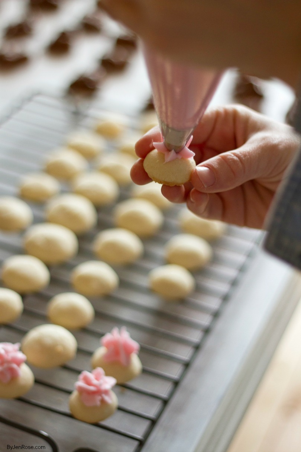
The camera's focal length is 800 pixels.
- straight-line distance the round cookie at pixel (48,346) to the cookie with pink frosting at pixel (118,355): 4.3 centimetres
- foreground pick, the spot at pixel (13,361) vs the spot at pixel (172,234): the spot at pixel (13,361)
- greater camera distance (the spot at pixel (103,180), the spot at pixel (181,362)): the spot at pixel (103,180)
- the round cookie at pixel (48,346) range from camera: 48.7 centimetres
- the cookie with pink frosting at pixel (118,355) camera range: 48.1 centimetres
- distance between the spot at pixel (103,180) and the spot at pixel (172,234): 7.8 centimetres
